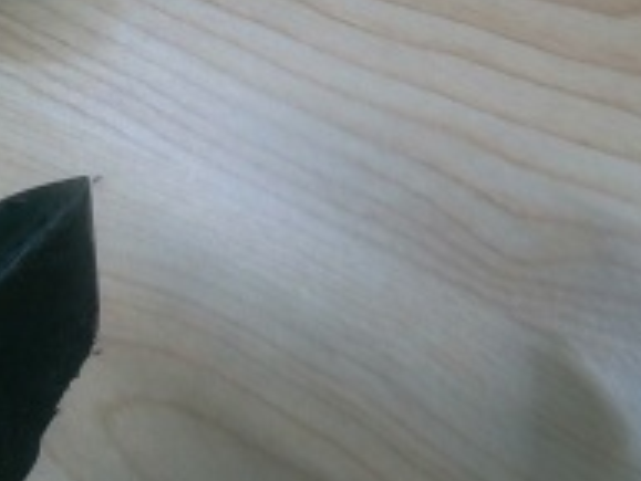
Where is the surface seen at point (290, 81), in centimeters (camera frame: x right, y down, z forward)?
(-0.6, -3.3, 14.8)

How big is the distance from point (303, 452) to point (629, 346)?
0.181 ft

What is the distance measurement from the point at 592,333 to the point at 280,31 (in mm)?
87

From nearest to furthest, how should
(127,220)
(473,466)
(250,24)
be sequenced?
(473,466)
(127,220)
(250,24)

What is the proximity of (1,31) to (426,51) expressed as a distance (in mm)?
95

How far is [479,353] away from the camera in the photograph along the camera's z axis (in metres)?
0.121

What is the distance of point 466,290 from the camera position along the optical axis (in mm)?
126

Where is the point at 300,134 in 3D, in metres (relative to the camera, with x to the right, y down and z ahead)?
(-0.004, -0.021, 0.142)

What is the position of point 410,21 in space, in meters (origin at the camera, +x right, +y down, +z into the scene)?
(0.019, -0.047, 0.153)

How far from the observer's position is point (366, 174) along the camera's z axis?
0.137m

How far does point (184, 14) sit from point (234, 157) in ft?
0.133

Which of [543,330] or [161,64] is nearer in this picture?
[543,330]

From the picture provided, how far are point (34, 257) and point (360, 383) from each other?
0.059 m

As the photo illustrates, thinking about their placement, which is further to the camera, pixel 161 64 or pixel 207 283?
pixel 161 64

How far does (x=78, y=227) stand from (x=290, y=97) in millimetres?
66

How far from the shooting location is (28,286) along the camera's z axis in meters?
0.077

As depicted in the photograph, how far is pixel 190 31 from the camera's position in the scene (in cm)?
15.5

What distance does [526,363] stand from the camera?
11.9cm

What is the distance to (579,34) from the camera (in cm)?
14.9

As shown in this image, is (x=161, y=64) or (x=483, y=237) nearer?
(x=483, y=237)

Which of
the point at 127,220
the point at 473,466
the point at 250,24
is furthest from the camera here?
the point at 250,24

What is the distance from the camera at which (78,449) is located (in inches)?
4.60

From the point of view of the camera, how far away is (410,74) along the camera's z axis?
0.481ft
